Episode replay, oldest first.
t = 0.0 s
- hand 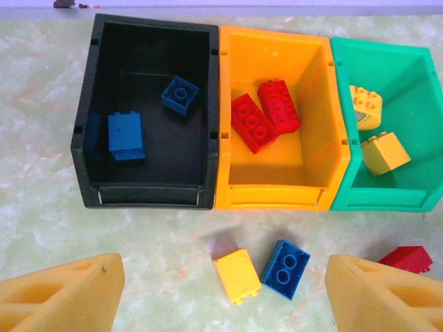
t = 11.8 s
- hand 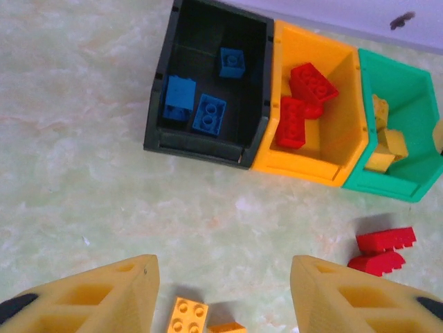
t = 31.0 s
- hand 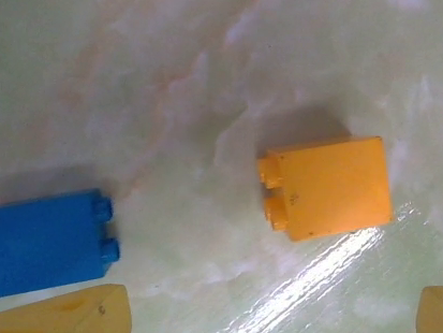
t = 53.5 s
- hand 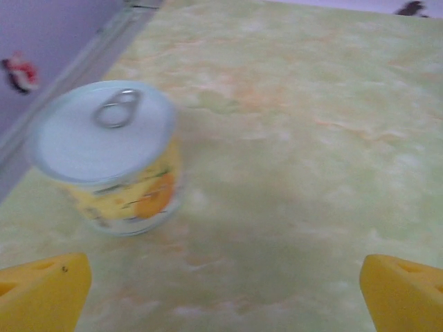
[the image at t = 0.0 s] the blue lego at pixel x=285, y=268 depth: 27.1 cm.
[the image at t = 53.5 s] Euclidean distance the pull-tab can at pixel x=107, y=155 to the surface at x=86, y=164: 1.1 cm.
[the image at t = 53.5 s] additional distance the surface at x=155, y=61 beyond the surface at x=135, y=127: 13.8 cm.
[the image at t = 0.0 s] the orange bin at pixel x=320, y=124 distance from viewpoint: 28.7 cm.
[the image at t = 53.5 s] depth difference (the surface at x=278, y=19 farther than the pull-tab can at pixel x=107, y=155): 20.0 cm.
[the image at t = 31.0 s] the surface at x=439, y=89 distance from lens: 17.5 cm.
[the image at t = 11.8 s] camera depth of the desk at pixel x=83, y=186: 28.4 cm.
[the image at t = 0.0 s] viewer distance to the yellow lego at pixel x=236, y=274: 24.9 cm.
